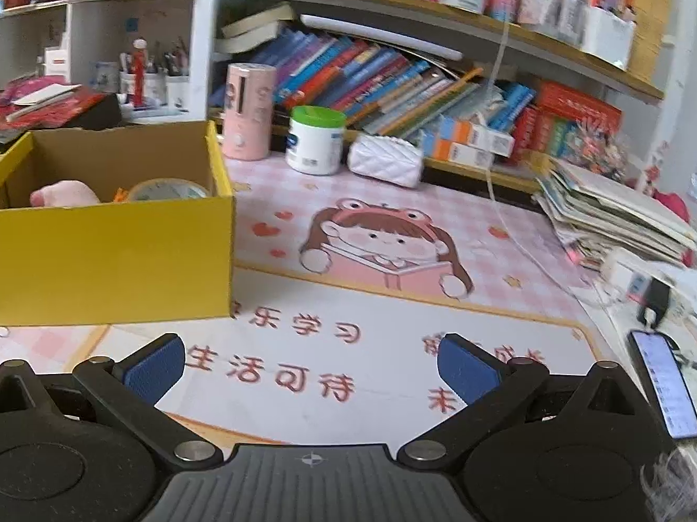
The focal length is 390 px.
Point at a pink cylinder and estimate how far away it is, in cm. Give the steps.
Pixel: (247, 110)
Edge pixels: (224, 110), (272, 114)
Size in pixels = √((272 - 224)² + (114 - 110)²) = 48 px
Physical size ≈ 8.4 cm
Distance = focal length · physical size / size in pixels = 390 · 8.4 / 48 = 68.2 cm
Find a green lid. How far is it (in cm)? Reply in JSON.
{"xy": [319, 117], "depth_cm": 61.6}
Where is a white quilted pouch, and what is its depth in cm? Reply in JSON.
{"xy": [386, 160], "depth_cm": 65.0}
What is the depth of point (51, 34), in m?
0.99
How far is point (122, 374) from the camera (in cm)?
9.3
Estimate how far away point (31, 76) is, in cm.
98.2
